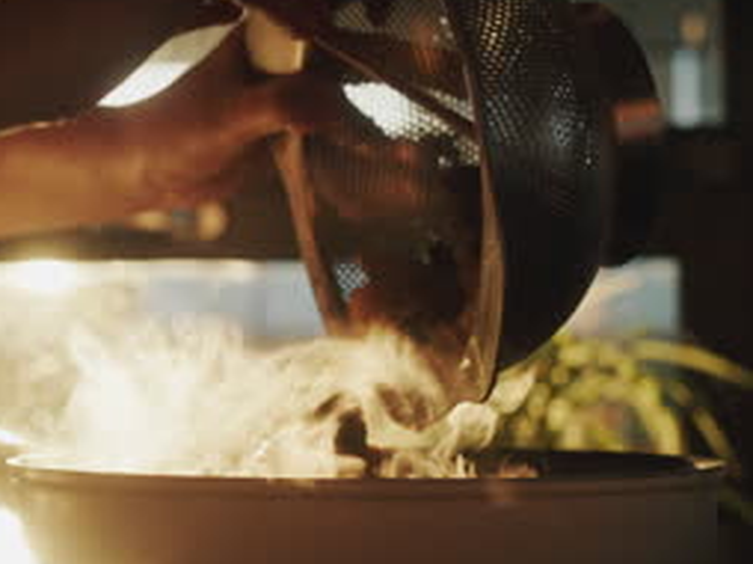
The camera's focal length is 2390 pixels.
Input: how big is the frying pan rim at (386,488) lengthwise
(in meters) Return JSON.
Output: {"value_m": 0.283}
